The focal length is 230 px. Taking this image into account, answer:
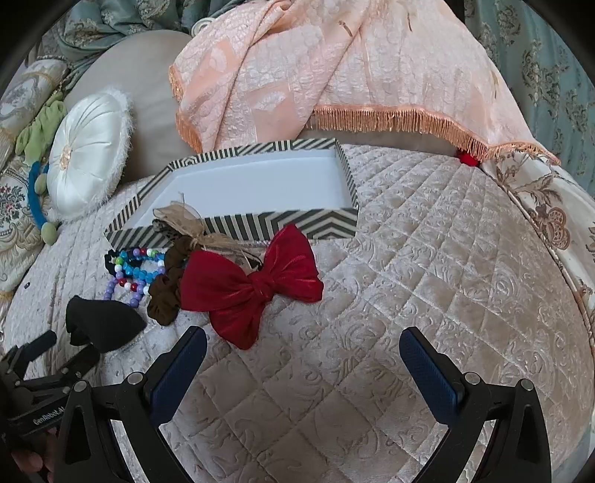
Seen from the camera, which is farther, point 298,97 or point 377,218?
point 298,97

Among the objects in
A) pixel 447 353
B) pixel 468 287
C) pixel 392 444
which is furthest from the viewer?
pixel 468 287

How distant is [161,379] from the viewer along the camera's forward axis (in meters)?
0.063

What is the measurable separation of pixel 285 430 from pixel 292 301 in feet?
0.321

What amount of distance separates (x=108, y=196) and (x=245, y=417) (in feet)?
1.935

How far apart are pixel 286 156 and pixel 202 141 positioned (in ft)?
0.752

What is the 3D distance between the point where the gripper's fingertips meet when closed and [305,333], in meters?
0.031

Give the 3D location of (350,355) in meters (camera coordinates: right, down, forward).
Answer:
(0.034, 0.062, 0.141)

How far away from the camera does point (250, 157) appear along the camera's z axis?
14.91 inches

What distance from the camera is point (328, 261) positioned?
0.682 feet

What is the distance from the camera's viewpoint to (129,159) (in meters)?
0.484

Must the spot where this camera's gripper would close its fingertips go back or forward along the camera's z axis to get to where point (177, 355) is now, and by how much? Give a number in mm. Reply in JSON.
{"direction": "back", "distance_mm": 50}

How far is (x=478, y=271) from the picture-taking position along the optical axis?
177mm

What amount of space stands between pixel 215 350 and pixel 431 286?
0.182m

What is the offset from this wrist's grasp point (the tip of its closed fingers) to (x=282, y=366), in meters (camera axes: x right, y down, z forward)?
(-0.013, 0.031, 0.011)

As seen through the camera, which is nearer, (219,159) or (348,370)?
(348,370)

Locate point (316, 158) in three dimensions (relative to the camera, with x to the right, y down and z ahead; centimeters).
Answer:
(3.0, -18.4, 37.1)

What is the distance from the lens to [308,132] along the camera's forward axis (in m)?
0.418

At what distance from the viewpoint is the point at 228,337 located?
14.5 cm

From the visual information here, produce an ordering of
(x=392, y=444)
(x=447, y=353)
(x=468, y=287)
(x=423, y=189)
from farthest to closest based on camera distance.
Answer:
(x=423, y=189) > (x=468, y=287) > (x=447, y=353) > (x=392, y=444)

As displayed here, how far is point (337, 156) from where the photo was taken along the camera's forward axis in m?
0.341

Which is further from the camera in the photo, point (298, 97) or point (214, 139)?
point (214, 139)

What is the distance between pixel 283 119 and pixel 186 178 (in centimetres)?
22.4

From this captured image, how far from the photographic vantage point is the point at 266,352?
0.148 m

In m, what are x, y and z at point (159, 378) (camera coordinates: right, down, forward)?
(-0.050, 0.041, 0.063)

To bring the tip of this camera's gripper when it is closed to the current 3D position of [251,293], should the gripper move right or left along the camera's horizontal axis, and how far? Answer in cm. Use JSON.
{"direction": "left", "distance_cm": 3.6}

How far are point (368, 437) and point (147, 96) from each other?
74.2 centimetres
